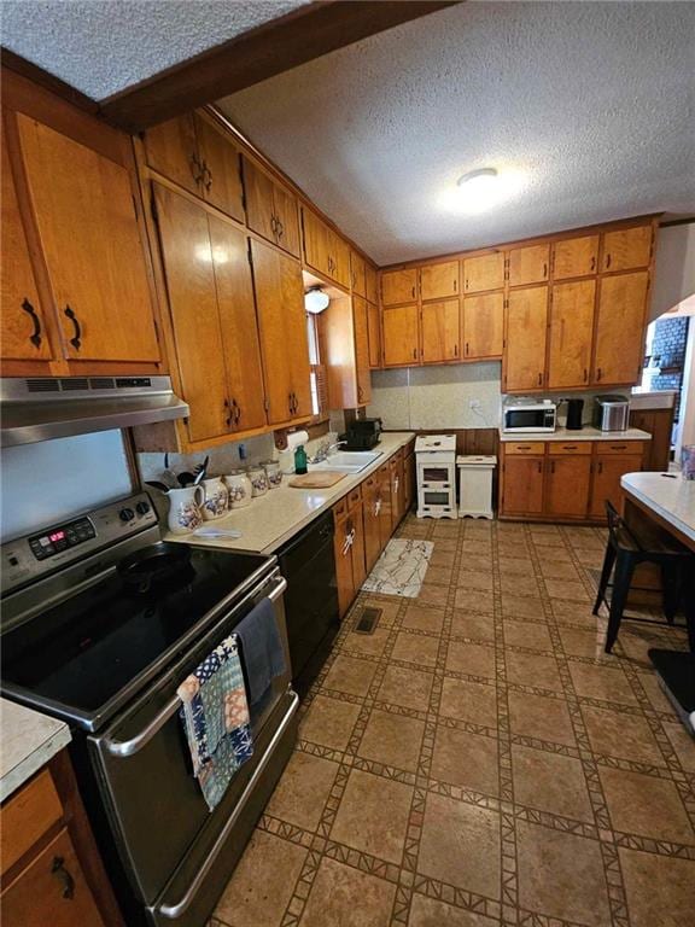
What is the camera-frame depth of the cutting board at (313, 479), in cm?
249.0
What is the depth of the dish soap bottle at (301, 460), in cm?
277.3
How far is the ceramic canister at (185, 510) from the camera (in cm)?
167.8
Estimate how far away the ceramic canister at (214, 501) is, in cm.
185.7
